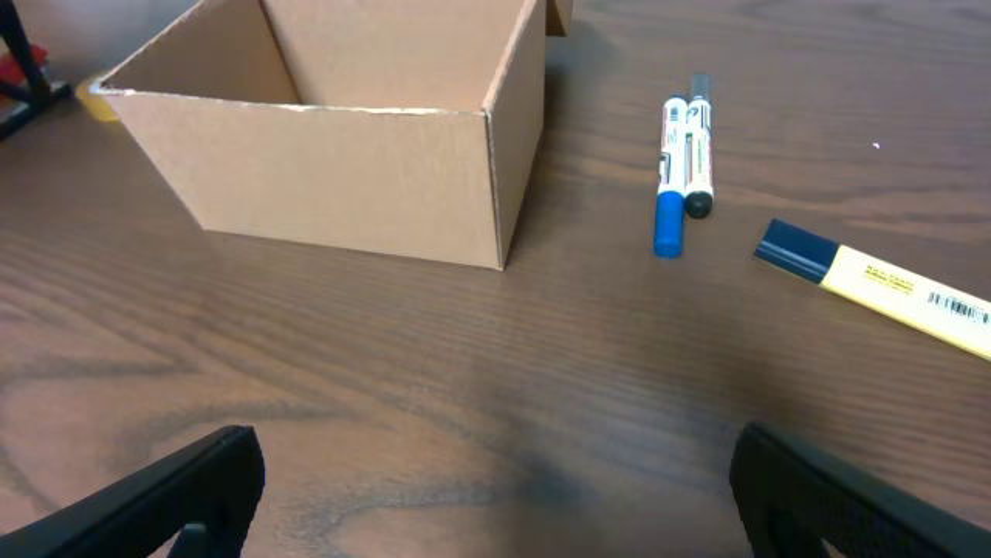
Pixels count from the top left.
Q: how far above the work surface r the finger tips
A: 11.5 centimetres
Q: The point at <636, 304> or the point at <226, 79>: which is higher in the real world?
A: the point at <226, 79>
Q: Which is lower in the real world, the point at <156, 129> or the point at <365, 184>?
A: the point at <365, 184>
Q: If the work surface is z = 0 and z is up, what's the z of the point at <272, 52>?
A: 4.7 centimetres
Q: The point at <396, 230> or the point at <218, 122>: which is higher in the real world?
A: the point at <218, 122>
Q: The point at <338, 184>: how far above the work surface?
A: 4.9 centimetres
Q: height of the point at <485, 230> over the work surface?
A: 2.7 centimetres
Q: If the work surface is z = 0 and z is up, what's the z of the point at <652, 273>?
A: 0.0 centimetres
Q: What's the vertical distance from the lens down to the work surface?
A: 21.1 centimetres
